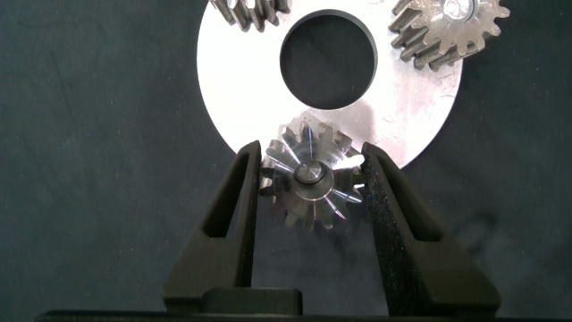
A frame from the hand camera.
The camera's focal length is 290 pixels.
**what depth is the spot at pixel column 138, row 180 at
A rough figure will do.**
It's 166 mm away.

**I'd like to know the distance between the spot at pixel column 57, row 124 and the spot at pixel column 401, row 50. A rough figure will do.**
Close to 193 mm.

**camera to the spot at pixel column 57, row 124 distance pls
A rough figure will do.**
It's about 164 mm away.

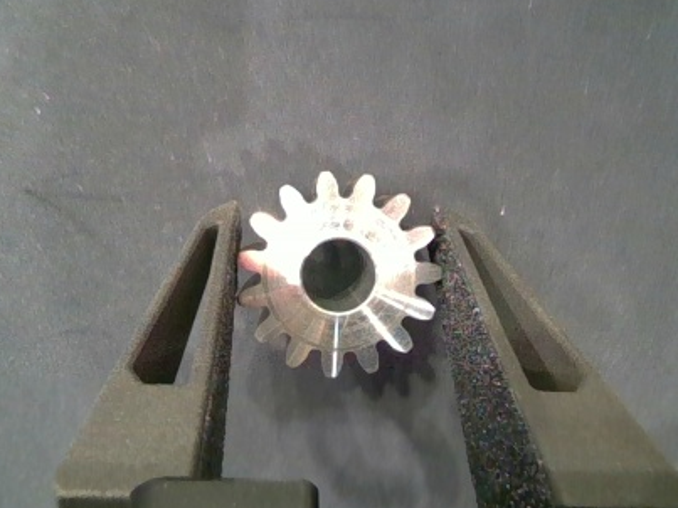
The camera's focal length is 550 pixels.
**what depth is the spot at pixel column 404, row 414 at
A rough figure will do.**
It's 157 mm away.

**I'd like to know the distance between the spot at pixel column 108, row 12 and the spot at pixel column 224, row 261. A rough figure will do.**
Close to 95 mm.

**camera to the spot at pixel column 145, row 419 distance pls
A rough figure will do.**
It's about 69 mm away.

